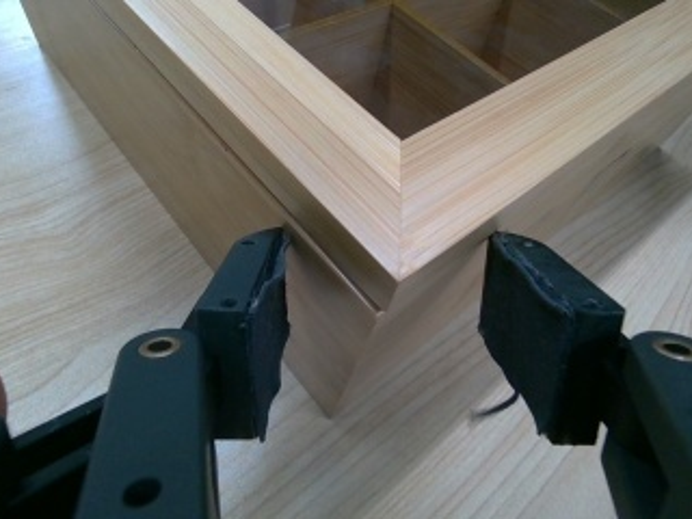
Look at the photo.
Seen from the camera, of the point at (63, 396) and the point at (580, 232) the further one is the point at (580, 232).
The difference in camera distance, the point at (373, 70) minus the point at (150, 61), is 2.3 in.
The distance from the camera to the point at (16, 277) is 6.2 in.
